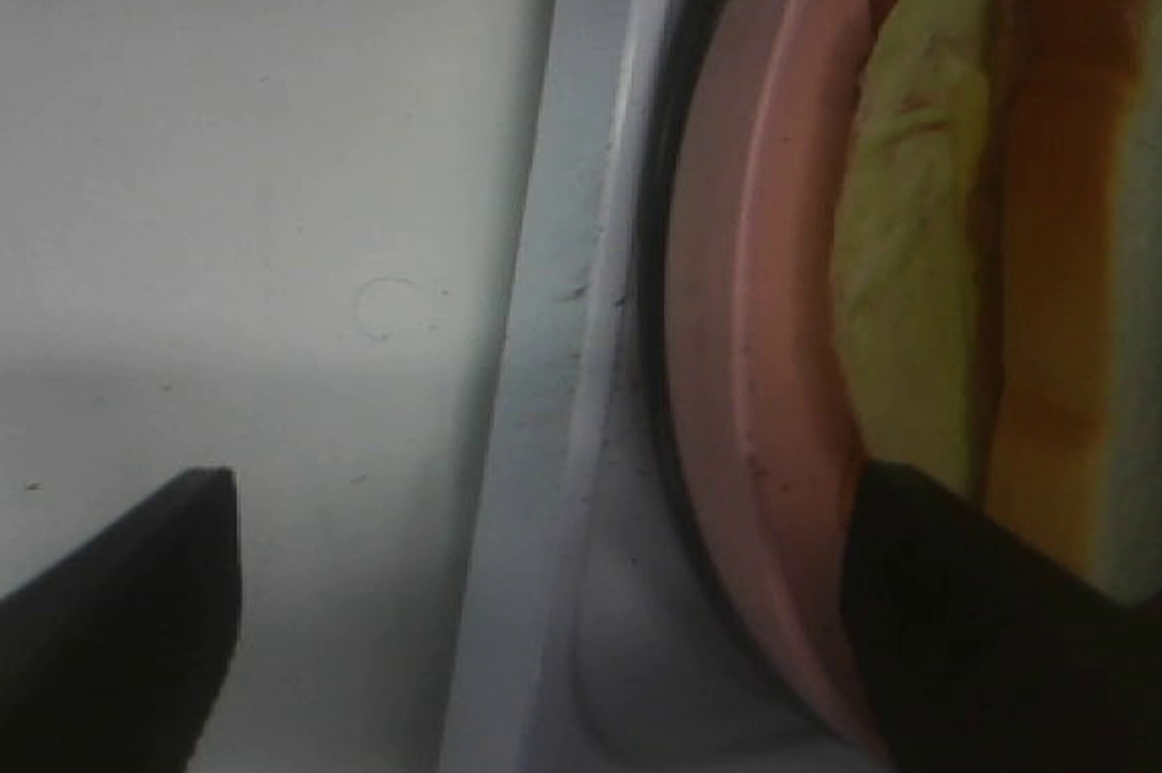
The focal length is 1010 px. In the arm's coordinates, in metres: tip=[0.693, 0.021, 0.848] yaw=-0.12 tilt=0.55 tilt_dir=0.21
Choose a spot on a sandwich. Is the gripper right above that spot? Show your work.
Sandwich: pixel (1033, 235)
Where the gripper would land: (294, 351)
Offset right in the picture ~ 0.113 m
Offset up in the picture ~ 0.027 m
Picture right, in the arm's axes = (cos(yaw), sin(yaw)) = (cos(-0.12), sin(-0.12)) = (0.993, -0.120)
Picture up, in the arm's axes = (-sin(yaw), cos(yaw)) = (0.120, 0.993)
Move = offset right * picture right + offset up * picture up = 0.113 * (0.993, -0.120) + 0.027 * (0.120, 0.993) = (0.115, 0.013) m
Target = tip + move = (0.693, 0.021) + (0.115, 0.013) = (0.808, 0.034) m
Distance to move = sqrt(0.115**2 + 0.013**2) = 0.116 m
Lined up (within 0.02 m)? 0.116 >= 0.02, so no
